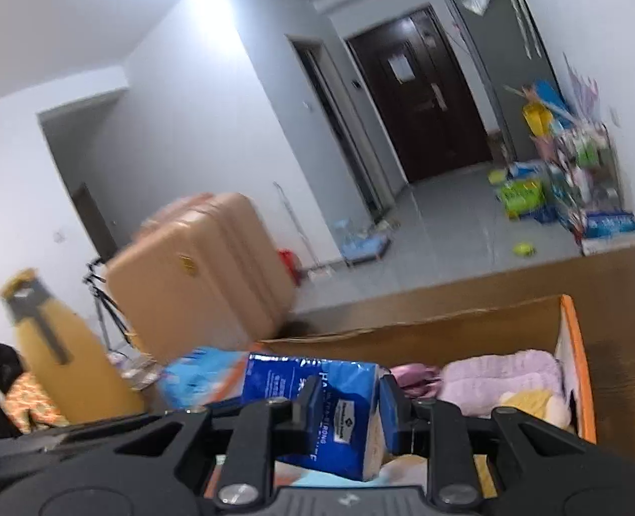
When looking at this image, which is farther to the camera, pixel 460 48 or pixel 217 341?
pixel 460 48

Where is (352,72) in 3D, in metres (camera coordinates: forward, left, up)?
(4.103, -0.372, 2.241)

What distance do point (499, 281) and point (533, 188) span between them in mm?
2204

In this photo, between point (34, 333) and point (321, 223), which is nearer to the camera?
point (34, 333)

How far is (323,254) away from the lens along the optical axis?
9.811 ft

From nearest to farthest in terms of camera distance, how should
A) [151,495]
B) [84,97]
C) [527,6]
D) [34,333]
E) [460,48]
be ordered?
[151,495] → [34,333] → [527,6] → [84,97] → [460,48]

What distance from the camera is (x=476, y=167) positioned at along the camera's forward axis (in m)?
4.121

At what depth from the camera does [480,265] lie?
2037 mm

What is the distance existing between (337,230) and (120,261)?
8.121ft

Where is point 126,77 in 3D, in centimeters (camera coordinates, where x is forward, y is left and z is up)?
(298.9, 188.0, 179.0)

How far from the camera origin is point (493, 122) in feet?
12.523

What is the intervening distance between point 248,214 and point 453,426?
0.505 meters

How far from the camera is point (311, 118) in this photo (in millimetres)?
3082

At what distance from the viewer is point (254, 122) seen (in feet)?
8.805

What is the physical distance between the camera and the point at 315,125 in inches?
121.67

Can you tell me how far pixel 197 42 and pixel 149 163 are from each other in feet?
4.176

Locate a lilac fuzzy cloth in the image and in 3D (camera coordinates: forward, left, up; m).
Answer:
(505,376), at (0.238, -0.137, -0.085)

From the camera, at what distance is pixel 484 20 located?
2067mm
